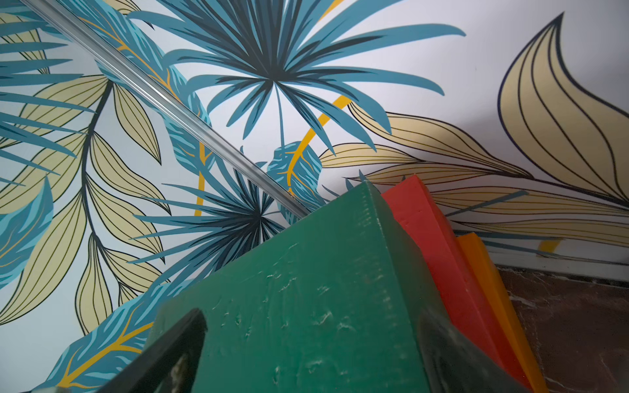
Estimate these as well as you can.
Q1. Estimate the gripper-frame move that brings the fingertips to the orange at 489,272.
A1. Right: 239 millimetres / down: 132 millimetres / forward: 158 millimetres.

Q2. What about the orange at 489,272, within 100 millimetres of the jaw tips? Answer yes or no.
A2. No.

